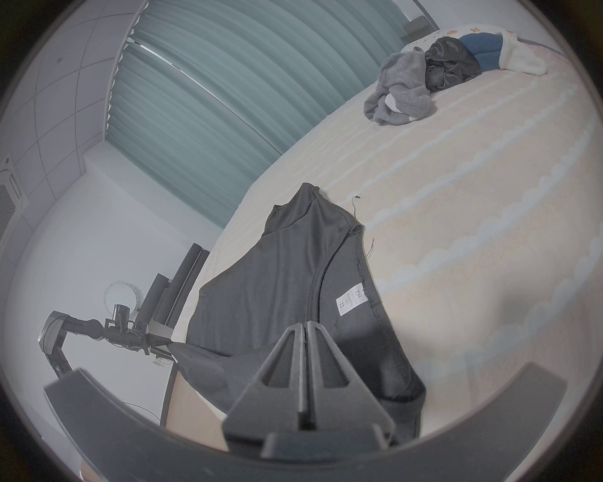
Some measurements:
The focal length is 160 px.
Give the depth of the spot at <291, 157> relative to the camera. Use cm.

85.2 cm

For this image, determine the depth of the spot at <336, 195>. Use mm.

279 mm

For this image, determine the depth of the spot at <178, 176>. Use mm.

1843 mm

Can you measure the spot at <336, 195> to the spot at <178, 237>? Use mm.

2534 mm

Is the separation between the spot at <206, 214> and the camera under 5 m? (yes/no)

yes

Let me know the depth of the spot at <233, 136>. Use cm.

145.3 cm

